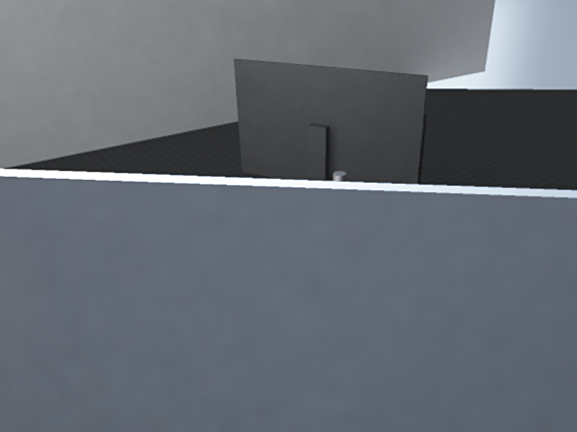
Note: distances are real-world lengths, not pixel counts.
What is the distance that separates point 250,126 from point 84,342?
0.918 metres

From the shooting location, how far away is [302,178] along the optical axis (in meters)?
1.557

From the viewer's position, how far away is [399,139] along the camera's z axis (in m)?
1.348

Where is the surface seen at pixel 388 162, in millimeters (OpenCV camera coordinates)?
(266, -144, 1391)

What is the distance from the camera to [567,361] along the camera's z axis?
0.687 m

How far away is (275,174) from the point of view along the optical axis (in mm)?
1604

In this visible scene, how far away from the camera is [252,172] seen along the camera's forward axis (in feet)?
5.403

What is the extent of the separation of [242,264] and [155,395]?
314mm

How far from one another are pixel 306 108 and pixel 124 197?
2.828ft

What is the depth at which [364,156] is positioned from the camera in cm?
141.9

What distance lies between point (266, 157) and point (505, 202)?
3.470 ft

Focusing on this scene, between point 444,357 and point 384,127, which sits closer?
point 444,357

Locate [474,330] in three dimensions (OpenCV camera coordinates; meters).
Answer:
(0.245, 0.151, 0.688)

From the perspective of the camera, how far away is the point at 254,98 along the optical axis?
5.002 ft

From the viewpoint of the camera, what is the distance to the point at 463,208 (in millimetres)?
611

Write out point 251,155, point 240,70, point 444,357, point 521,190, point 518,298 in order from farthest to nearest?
1. point 251,155
2. point 240,70
3. point 444,357
4. point 518,298
5. point 521,190

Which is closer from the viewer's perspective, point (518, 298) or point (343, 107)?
point (518, 298)
